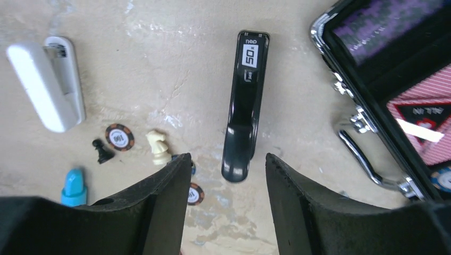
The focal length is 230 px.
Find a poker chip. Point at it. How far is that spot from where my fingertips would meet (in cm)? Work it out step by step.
Where the fingertips would meet: at (226, 171), depth ≈ 14.8 cm
Poker chip: at (118, 134), depth ≈ 30.3 cm
Forward = object depth - fingertip depth = 30.3 - 14.8 = 15.5 cm
Right of the fingertips ≈ -14.5 cm
Down from the fingertips ≈ -2.2 cm
Distance = sqrt(forward^2 + right^2 + down^2) = sqrt(15.5^2 + (-14.5)^2 + (-2.2)^2) = 21.3 cm
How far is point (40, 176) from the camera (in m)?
0.361
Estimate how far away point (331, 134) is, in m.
0.264
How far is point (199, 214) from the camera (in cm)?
34.5
